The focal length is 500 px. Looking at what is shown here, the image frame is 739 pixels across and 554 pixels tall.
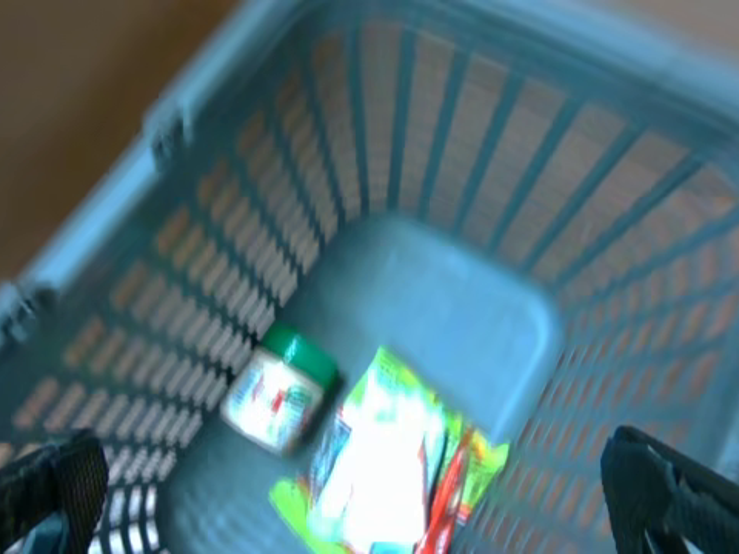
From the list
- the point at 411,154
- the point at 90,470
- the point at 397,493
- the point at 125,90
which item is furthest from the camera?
the point at 125,90

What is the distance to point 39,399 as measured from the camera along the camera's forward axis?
0.903 ft

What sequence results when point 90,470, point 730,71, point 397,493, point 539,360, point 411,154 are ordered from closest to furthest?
point 90,470 < point 730,71 < point 411,154 < point 397,493 < point 539,360

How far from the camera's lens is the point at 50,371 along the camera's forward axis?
0.894 feet

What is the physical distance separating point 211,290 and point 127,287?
0.081 meters

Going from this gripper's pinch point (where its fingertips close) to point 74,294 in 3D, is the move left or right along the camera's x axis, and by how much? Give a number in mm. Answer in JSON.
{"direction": "left", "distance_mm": 153}

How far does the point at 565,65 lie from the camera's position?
0.839ft

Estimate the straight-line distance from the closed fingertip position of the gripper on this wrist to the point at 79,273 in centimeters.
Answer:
22.0

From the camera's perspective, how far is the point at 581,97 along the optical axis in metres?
0.266

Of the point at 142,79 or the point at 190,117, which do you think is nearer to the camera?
the point at 190,117

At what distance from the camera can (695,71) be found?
23.0cm

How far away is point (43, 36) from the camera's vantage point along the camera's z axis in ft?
1.457

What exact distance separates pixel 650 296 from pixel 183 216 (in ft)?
0.983

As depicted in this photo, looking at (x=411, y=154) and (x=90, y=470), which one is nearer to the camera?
(x=90, y=470)

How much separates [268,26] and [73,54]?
12.17 inches

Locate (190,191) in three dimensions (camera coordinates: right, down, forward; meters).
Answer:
(-0.106, -0.050, 0.293)

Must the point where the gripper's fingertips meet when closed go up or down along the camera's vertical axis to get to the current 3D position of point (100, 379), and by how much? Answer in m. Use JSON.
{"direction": "down", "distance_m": 0.031}

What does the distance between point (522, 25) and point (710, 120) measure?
3.92 inches

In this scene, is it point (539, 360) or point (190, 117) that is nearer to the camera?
point (190, 117)

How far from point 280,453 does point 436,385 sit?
0.151 metres

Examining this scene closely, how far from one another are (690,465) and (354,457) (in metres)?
0.390

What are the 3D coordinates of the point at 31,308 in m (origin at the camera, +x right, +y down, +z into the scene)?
(-0.170, 0.016, 0.245)

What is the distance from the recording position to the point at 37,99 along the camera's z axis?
461 millimetres

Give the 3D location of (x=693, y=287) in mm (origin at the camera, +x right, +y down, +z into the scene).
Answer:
(184, 6, 286)

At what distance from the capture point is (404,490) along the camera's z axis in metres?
0.428

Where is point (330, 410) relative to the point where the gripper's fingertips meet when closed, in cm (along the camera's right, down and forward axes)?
(-3.3, 8.7, 35.9)

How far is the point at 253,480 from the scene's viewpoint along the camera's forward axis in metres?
0.440
